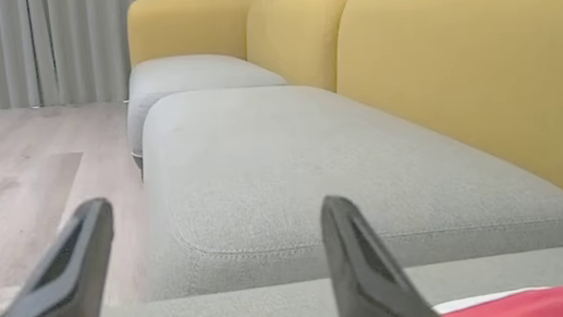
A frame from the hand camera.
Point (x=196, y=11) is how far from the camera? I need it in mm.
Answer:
2739 millimeters
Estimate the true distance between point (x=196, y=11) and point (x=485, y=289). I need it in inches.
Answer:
100.3 inches
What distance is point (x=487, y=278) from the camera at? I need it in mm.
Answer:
441 millimeters
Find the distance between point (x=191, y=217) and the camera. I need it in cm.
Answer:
66.6 centimeters
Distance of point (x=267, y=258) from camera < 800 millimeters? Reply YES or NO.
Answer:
YES
